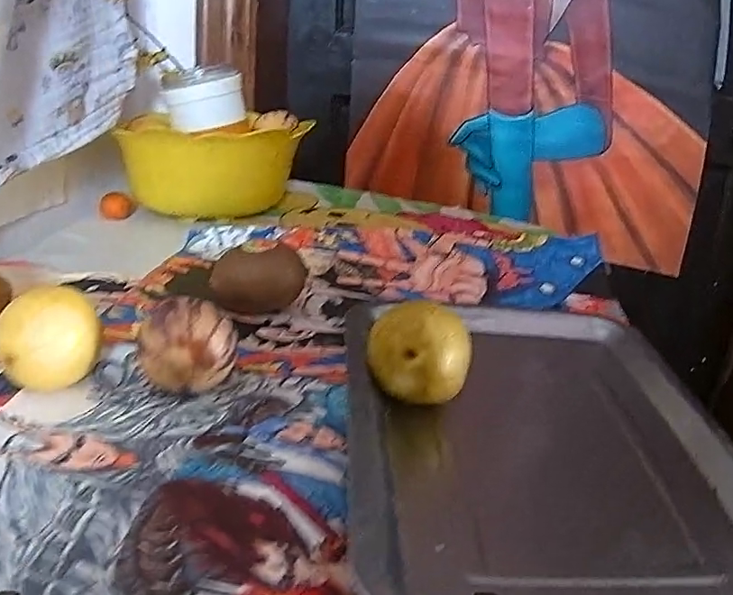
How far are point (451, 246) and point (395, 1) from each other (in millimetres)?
577

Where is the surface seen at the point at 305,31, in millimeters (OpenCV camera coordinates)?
(-80, -426, 1001)

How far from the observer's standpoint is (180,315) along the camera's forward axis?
1.056ft

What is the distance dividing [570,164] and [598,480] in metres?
0.845

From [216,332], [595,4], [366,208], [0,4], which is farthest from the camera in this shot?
[595,4]

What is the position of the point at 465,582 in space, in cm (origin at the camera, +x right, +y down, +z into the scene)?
(3.9, 10.2, 22.8)

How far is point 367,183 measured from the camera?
1.083 m

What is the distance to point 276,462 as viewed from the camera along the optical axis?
10.77 inches

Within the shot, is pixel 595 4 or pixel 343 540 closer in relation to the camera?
pixel 343 540

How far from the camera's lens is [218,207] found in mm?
674

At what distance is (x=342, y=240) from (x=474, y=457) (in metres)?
0.320

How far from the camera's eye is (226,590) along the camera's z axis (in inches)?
7.49

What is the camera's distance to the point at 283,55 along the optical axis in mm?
1014

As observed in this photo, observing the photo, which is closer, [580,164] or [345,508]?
[345,508]

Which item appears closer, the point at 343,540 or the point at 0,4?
the point at 343,540

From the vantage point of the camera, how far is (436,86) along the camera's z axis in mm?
1026

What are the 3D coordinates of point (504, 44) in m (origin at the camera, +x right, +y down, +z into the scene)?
(0.228, -0.406, 0.999)

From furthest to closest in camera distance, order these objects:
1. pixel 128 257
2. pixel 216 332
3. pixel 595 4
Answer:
pixel 595 4, pixel 128 257, pixel 216 332

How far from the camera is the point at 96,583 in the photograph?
18.3 cm

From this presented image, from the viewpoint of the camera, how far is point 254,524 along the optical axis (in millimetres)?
228

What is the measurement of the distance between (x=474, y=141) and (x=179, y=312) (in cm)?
82.0

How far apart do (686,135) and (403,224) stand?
615mm

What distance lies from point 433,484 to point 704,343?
1.058m
